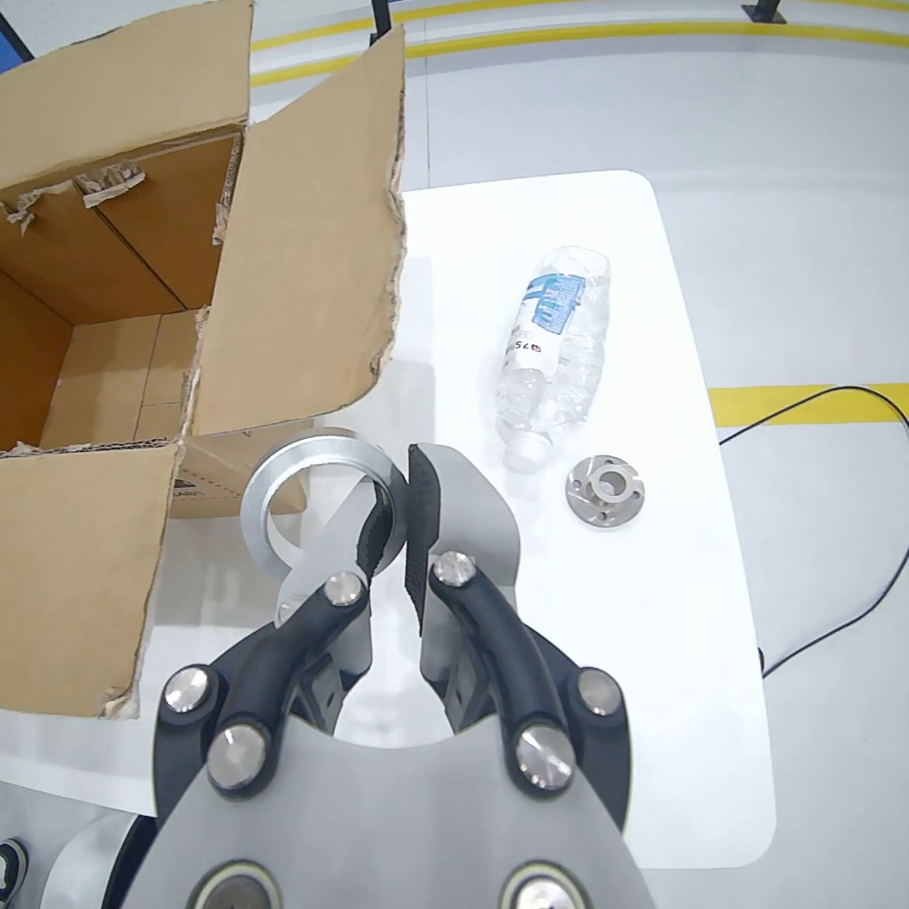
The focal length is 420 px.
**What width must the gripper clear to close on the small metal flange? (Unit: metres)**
0.056 metres

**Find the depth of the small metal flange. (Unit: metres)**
0.309 metres

